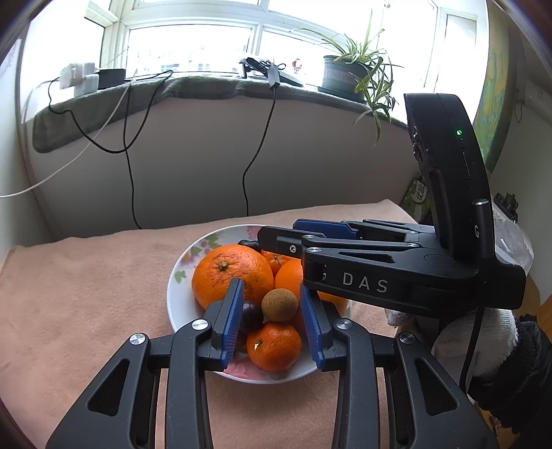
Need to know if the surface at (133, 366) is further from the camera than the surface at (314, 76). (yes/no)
No.

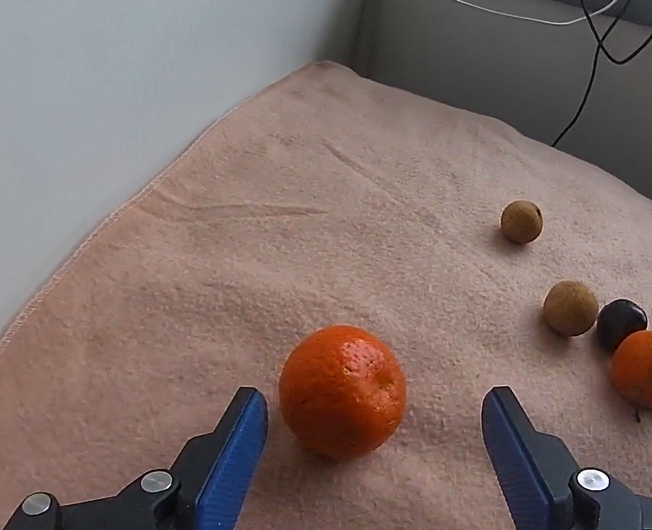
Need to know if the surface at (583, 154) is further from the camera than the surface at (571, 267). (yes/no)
Yes.

